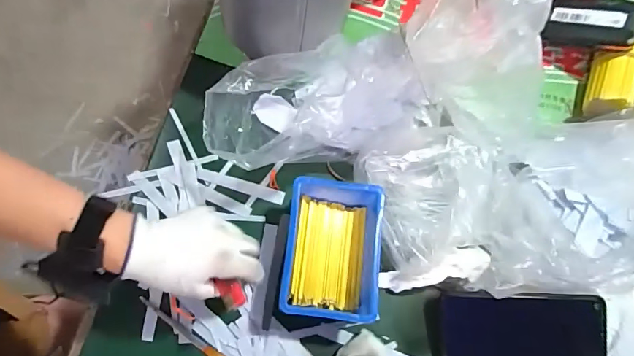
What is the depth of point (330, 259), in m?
0.415
